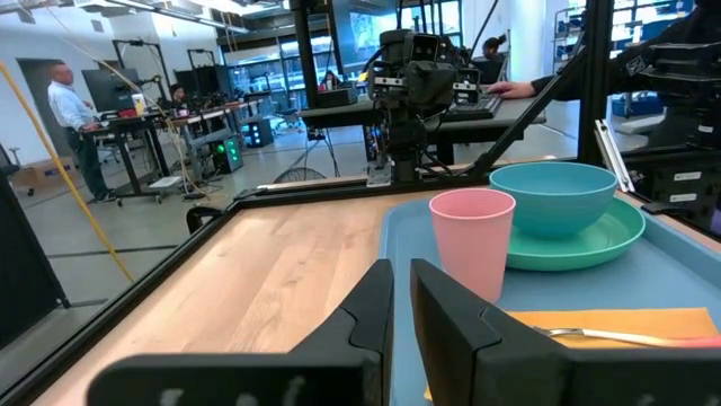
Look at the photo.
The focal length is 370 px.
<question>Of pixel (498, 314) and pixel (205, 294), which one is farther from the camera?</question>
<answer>Pixel (205, 294)</answer>
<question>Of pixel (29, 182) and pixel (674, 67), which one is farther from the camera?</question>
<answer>Pixel (29, 182)</answer>
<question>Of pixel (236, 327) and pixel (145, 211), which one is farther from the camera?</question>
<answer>Pixel (145, 211)</answer>
